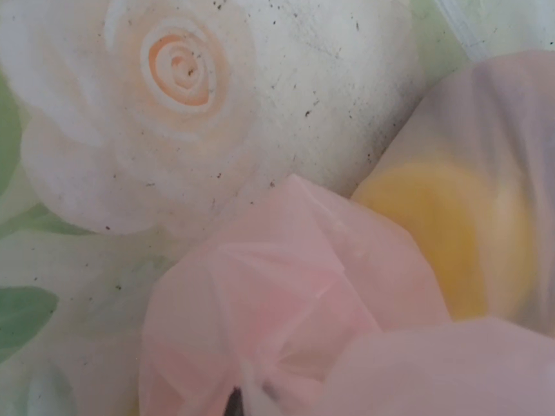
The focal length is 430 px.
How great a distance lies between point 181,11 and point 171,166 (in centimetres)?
5.4

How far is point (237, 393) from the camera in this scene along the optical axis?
0.090m

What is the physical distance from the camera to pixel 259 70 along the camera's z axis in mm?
174

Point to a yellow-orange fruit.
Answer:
[441,232]

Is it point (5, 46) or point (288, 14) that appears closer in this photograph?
point (5, 46)

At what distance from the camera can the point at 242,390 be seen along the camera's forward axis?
0.298 feet

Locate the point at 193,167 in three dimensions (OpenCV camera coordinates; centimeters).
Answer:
(-3.1, -1.4, 15.6)

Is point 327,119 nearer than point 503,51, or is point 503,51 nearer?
point 327,119

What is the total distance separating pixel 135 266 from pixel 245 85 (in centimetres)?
7.7

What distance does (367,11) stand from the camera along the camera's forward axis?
0.213 metres

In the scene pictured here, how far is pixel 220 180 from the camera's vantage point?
0.163 meters

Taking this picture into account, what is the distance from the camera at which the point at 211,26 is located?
160 millimetres

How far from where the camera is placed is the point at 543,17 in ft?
1.107

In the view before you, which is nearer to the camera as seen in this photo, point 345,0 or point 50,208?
point 50,208

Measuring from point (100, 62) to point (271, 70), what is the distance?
2.72 inches

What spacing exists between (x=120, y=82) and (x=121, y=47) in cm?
1.1

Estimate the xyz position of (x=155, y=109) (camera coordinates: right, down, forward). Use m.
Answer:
(-0.043, -0.033, 0.147)

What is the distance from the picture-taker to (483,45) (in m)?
0.281
